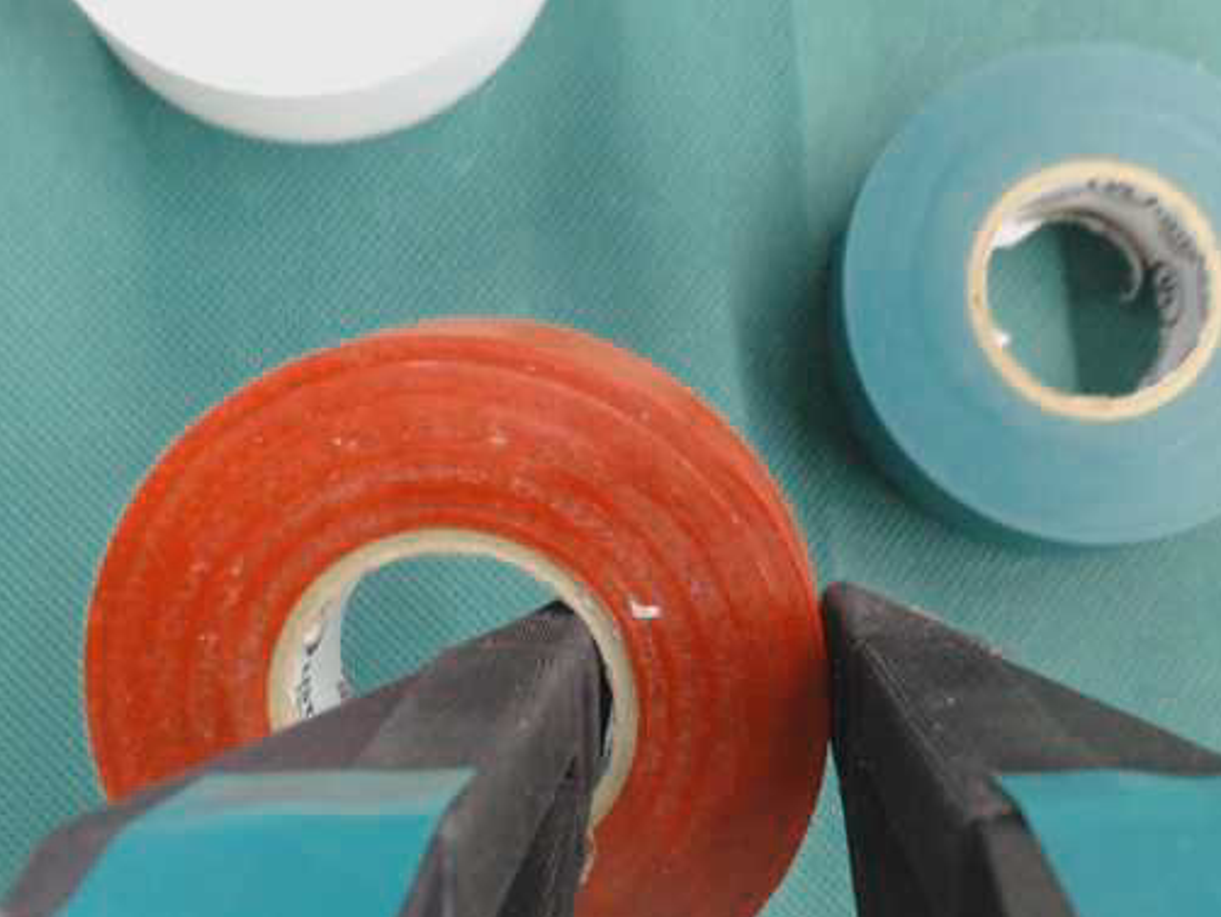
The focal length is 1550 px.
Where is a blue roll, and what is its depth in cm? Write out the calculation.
Pixel: (1120, 142)
Edge pixels: (1038, 536), (1148, 55)
Apparent size = √((1148 − 1038)² + (536 − 55)²) = 493 px
Real size ≈ 7.0 cm
Distance from the camera = focal length × real size ÷ apparent size = 1550 × 7.0 ÷ 493 = 22.0 cm
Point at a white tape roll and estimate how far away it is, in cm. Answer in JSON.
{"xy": [271, 69], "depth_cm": 20.8}
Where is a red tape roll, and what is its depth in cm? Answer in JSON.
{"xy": [531, 446], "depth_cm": 13.1}
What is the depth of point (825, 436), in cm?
22.7
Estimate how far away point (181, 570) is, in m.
0.135
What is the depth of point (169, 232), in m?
0.223
